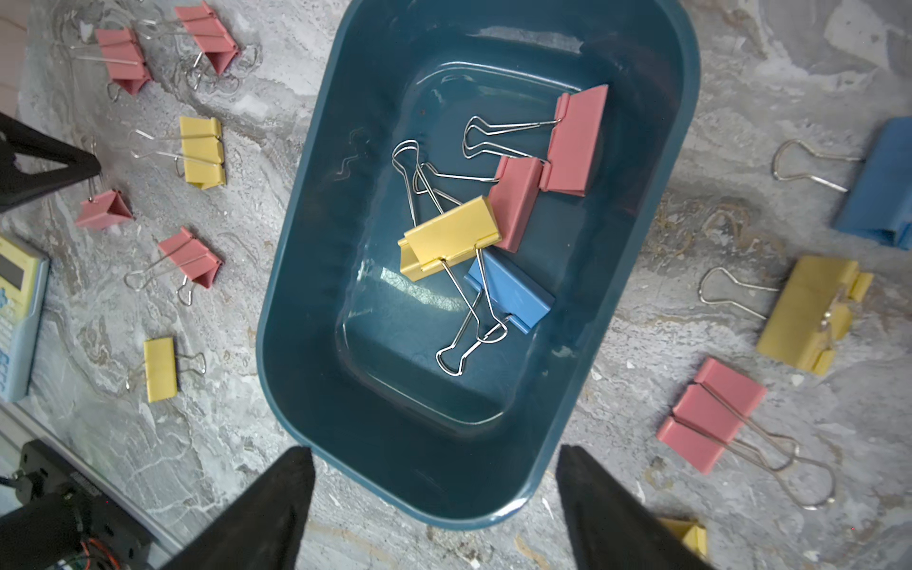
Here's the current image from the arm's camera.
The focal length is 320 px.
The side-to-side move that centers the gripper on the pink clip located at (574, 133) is 7 centimeters to the right.
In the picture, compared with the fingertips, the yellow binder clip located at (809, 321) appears higher.
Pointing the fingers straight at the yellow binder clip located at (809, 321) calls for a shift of 18 centimeters to the right and 0 centimeters up.
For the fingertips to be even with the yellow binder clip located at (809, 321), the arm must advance 7 centimeters.
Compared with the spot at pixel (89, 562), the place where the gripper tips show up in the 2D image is higher.
